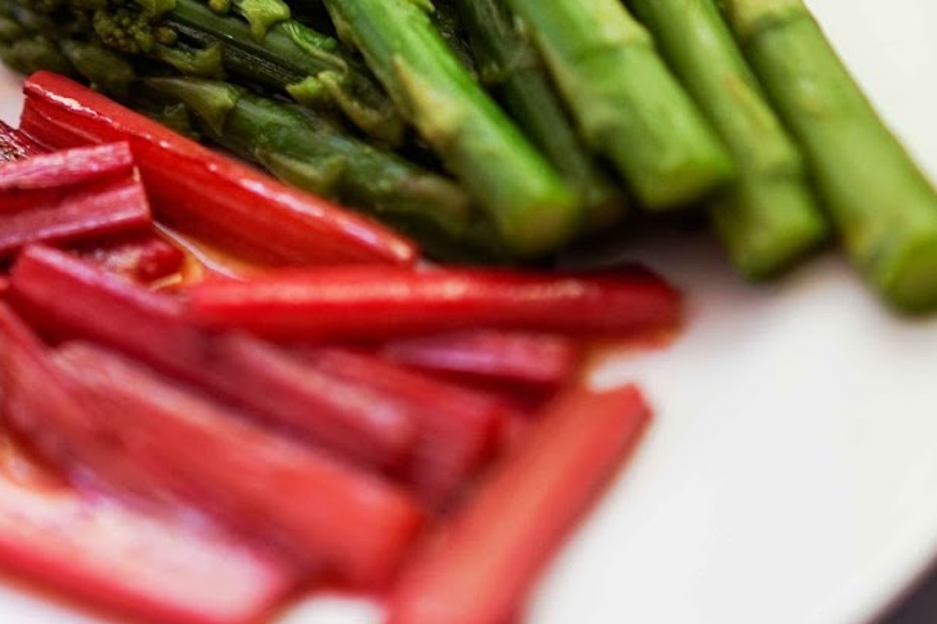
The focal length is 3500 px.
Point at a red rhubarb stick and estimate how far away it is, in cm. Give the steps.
Position in the image: (436, 302)
Opposite edges: (190, 302), (681, 302)
Apparent size = 681 - 190 = 491 px
True size ≈ 5.4 cm
Depth = focal length · true size / apparent size = 3500 · 5.4 / 491 = 38.5 cm
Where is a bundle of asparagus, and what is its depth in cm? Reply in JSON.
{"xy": [436, 62], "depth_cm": 40.5}
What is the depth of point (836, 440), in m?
0.365
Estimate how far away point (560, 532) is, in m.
0.362
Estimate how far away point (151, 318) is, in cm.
38.8
